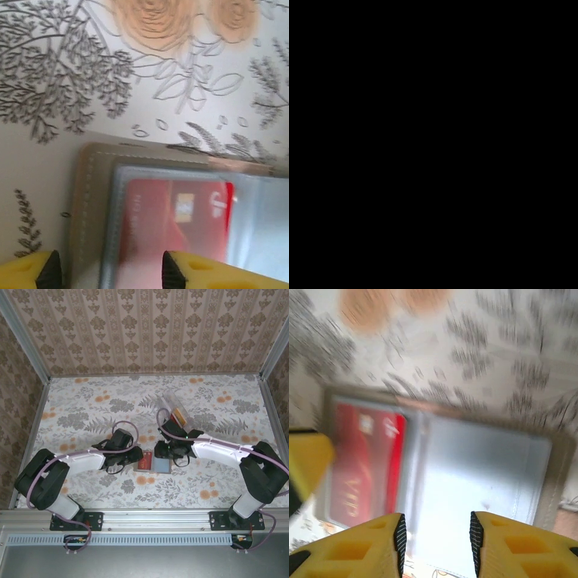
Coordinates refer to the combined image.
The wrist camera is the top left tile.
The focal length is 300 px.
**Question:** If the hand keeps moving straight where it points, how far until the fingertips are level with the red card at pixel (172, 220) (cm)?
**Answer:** 1.8 cm

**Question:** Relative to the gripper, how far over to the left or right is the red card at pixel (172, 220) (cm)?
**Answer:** right 2.2 cm

